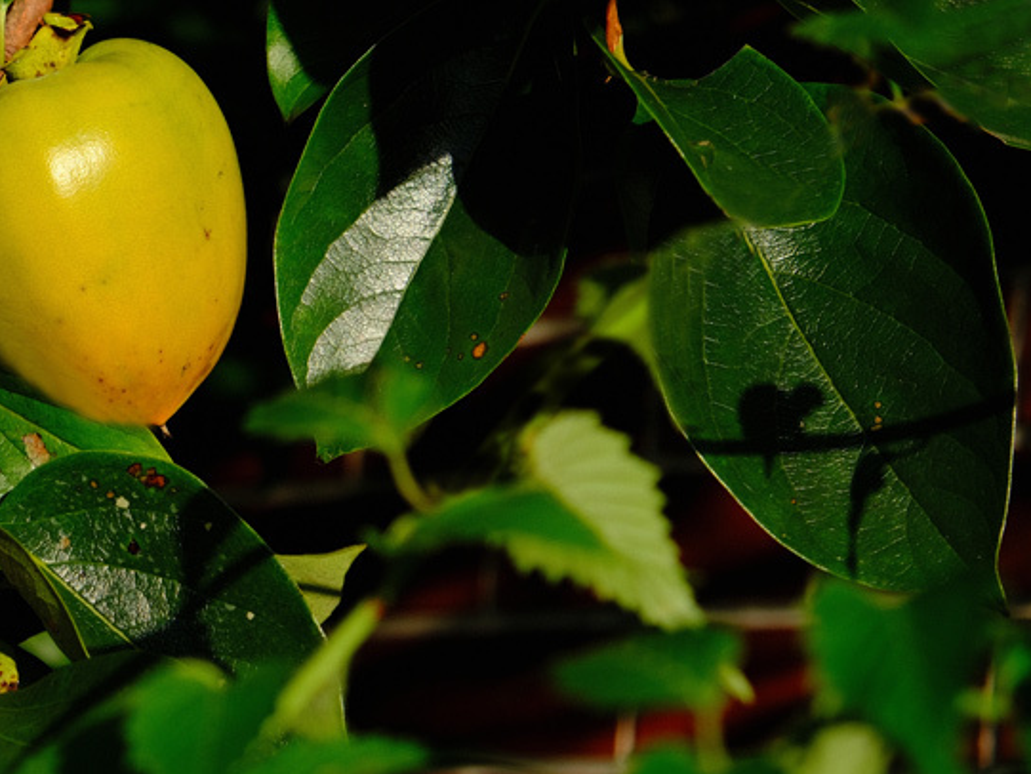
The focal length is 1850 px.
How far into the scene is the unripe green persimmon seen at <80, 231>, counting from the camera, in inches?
Approximately 13.2 in.
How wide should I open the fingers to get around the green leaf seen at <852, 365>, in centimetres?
Approximately 6.5 cm.
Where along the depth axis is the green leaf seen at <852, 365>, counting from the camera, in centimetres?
Approximately 35.3 cm.
